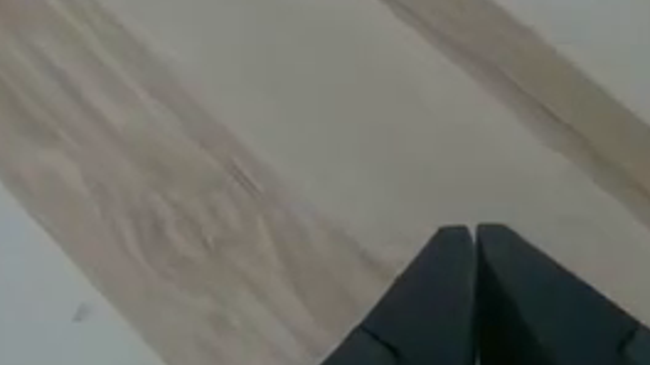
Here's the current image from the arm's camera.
- the depth at point x=126, y=176, in cm?
- Around 18.8 centimeters
- how about point x=45, y=205, is it farther than 40 centimeters from the camera
(Y/N)
- N
- Estimate the true distance between point x=198, y=341 and point x=126, y=176. (in cm)
- Around 4.1 centimeters
- how far between point x=414, y=319 and point x=45, y=205
(in cm)
- Around 13.7 centimeters
- Can you see whether point x=198, y=341 or point x=414, y=319 is farther from the camera?
- Point x=198, y=341
